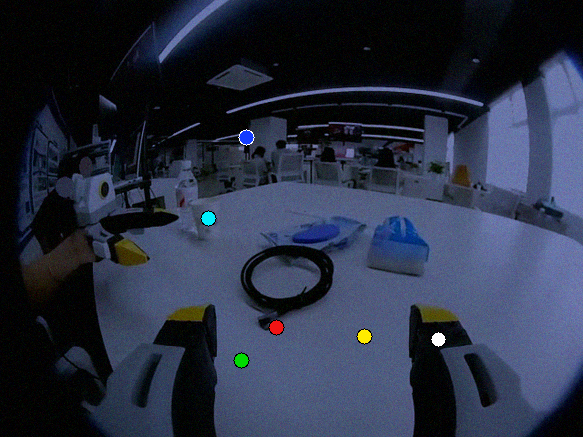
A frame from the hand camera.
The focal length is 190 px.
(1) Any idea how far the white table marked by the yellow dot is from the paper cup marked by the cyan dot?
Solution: 36.6 cm
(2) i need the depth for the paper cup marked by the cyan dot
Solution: 37.7 cm
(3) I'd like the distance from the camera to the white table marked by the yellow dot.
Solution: 17.7 cm
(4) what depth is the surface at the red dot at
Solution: 19.1 cm
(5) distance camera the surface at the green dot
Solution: 14.3 cm
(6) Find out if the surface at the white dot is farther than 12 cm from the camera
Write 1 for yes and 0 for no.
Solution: 0
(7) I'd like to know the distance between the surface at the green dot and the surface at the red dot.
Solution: 5.8 cm
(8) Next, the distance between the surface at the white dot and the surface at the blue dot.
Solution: 531.1 cm
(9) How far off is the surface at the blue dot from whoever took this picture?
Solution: 454.7 cm
